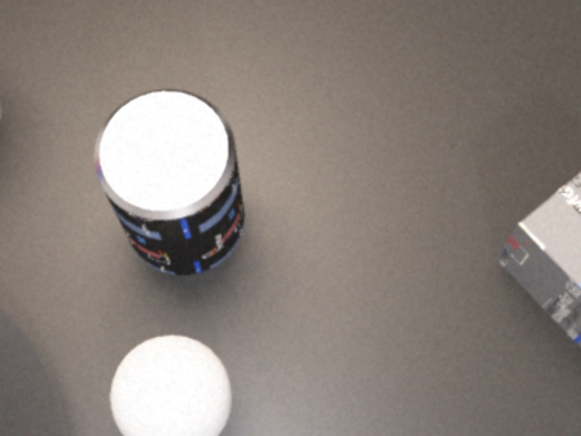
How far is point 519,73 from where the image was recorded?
64.5 centimetres

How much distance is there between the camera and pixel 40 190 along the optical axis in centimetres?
61.9

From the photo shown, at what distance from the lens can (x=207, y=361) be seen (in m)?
0.53

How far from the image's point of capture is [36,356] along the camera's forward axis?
56.4 cm

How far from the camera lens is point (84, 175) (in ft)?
2.04

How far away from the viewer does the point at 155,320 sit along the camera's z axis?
592mm
